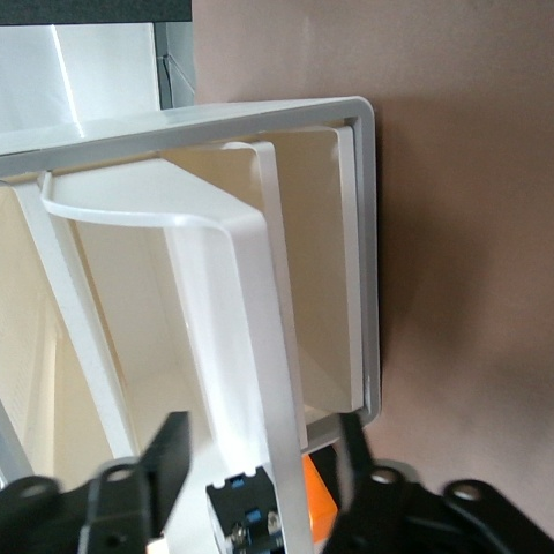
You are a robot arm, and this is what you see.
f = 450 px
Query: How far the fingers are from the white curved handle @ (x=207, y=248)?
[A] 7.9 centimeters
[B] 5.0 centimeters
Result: [A] 7.9 centimeters
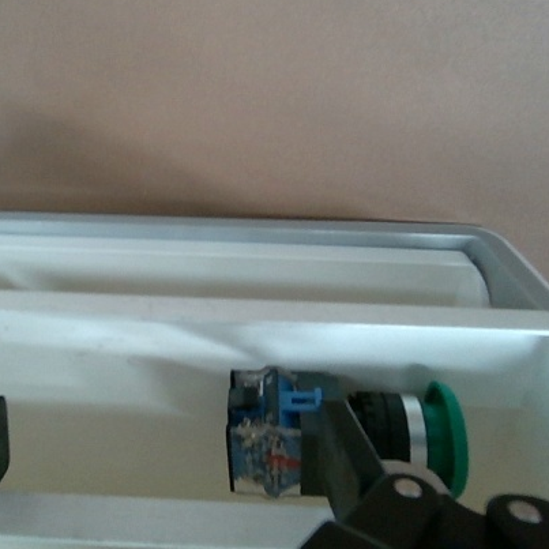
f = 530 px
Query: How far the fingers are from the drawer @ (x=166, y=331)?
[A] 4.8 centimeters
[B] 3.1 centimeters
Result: [B] 3.1 centimeters
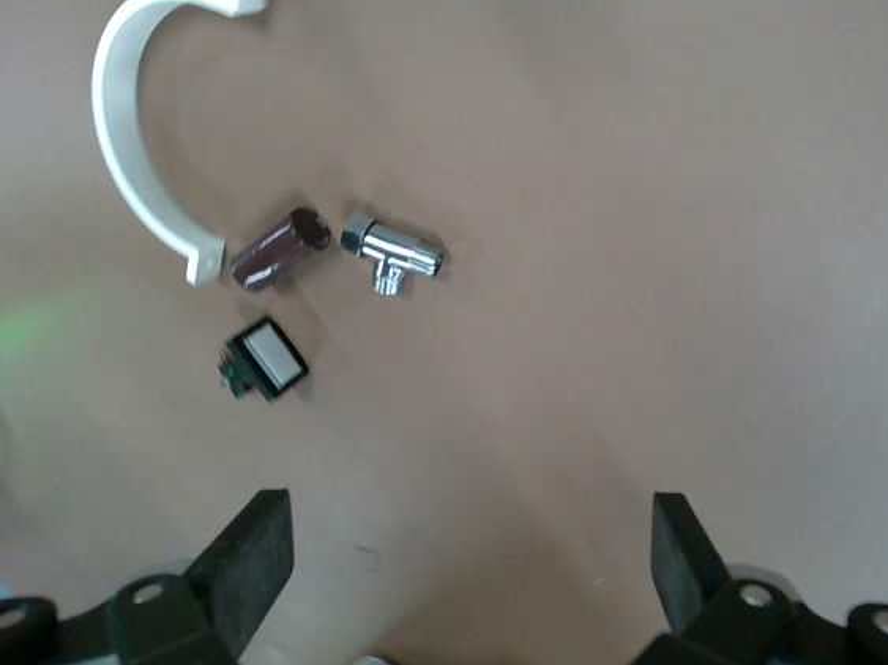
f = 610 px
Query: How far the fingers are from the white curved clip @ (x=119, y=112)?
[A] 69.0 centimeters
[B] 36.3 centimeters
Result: [B] 36.3 centimeters
